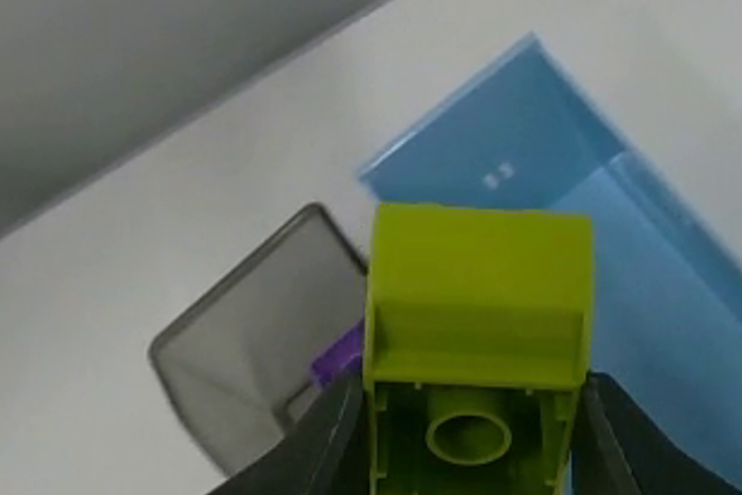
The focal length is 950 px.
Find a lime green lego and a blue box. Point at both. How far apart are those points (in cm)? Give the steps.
Lime green lego: at (479, 320), depth ≈ 13.3 cm
Blue box: at (728, 378), depth ≈ 30.1 cm
Offset in the image plane ≈ 8.2 cm
Depth offset = 30.1 - 13.3 = 16.8 cm
Distance = √(offset in the image plane² + depth offset²) = √(8.2² + 16.8²) = 18.7 cm
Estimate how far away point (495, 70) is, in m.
0.303
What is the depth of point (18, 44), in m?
0.531
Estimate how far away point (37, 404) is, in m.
0.431
